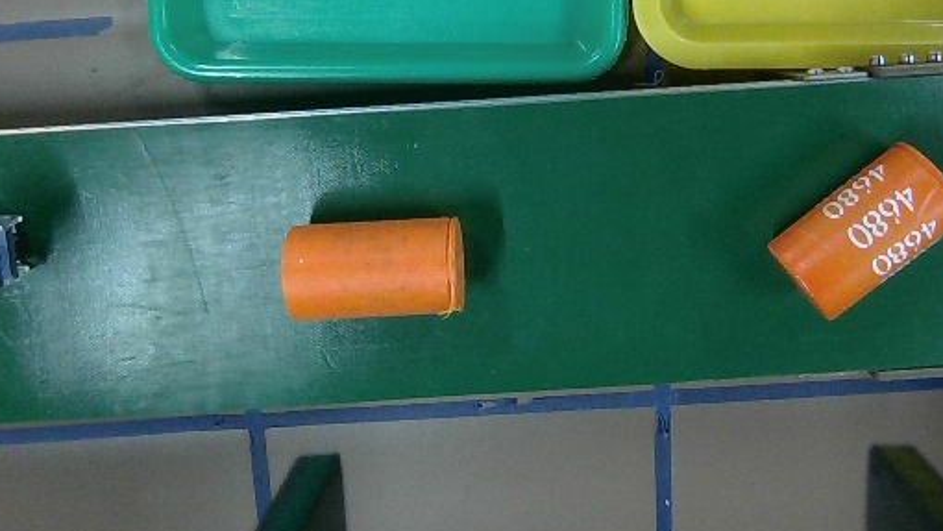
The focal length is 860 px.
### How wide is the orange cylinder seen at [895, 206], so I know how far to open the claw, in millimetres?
48 mm

